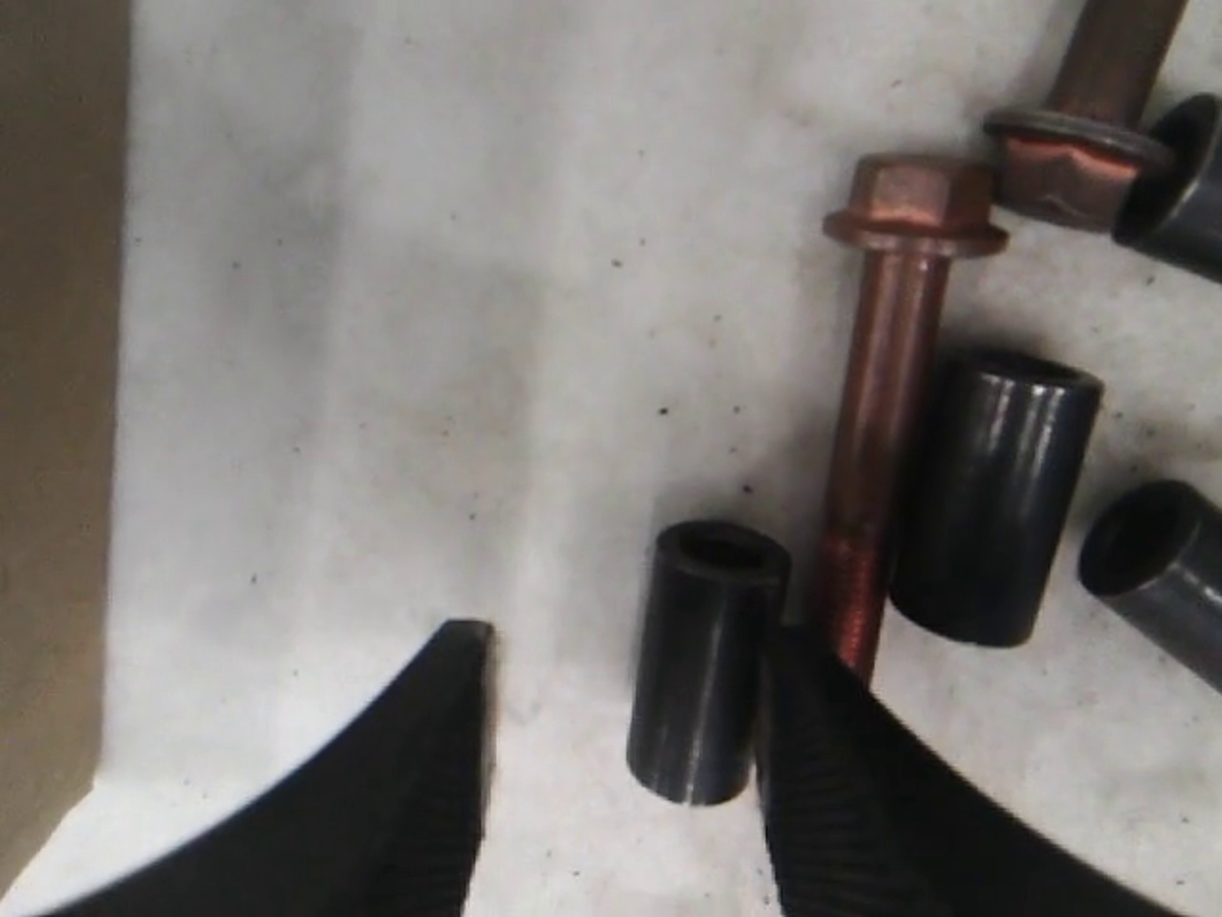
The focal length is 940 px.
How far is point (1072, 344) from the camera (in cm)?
12.1
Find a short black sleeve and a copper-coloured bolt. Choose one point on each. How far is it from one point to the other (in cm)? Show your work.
Short black sleeve: pixel (707, 660), depth ~ 12.2 cm
Copper-coloured bolt: pixel (898, 383), depth ~ 11.2 cm
Offset across the image ~ 4.1 cm
Depth offset = 12.2 - 11.2 = 1.0 cm
Straight-line distance = sqrt(offset across the image**2 + depth offset**2) = sqrt(4.1**2 + 1.0**2) = 4.2 cm
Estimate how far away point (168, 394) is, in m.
0.14
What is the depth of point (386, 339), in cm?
13.0
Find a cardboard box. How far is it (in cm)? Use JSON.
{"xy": [54, 383], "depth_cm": 11.9}
